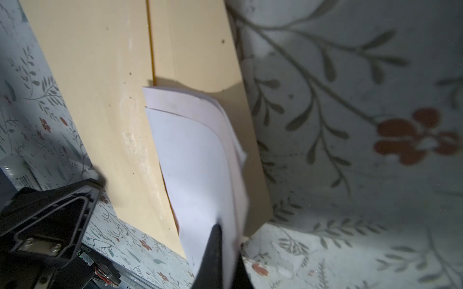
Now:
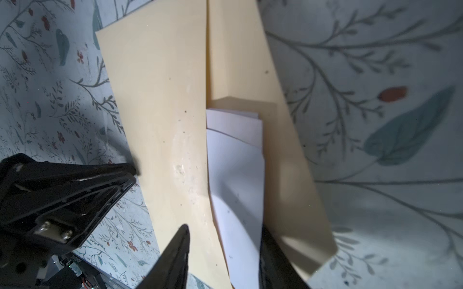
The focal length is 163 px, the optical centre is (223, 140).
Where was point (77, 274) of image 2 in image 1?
[89, 264]
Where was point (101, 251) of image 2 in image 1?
[111, 245]
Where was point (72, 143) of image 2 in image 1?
[60, 132]
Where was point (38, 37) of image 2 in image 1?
out of view
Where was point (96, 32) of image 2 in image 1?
out of view
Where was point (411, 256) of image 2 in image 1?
out of view
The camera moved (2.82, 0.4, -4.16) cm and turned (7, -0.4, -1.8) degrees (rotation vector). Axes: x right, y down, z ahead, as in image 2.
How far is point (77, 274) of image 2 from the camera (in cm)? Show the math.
Same point in image 1: (89, 264)
Lens distortion: small, but non-square pixels can throw off triangulation
Estimated depth ~ 38.6 cm
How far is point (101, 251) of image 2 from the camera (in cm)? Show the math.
Same point in image 1: (111, 245)
Lens distortion: small, but non-square pixels can throw off triangulation
Estimated depth ~ 29.8 cm
